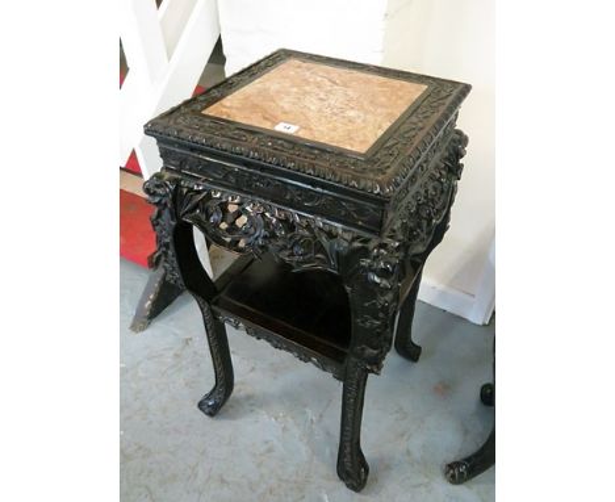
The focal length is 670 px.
Prompt: For this image, determine the depth of the stand's front leg seen at [209, 319]. In inches, please.
Response: approximately 47.1 inches

Prompt: Please give distance of point [138, 105] from the pierced carving seen at [322, 238]. In inches, please.
Response: approximately 27.9 inches

Prompt: What's the distance from my viewpoint to point [138, 105]? In inches, please.
Response: approximately 57.0 inches

Prompt: i need the depth for the carved wooden stand seen at [304, 237]
In inches, please.
Response: approximately 37.1 inches

Prompt: Range to the pierced carving seen at [322, 238]? In inches, please.
Response: approximately 36.7 inches

Prompt: Guess how far the marble top is from the lens. In inches, please.
Response: approximately 40.6 inches

Prompt: What depth does the camera see point [200, 136] at? In inches, please.
Response: approximately 37.3 inches

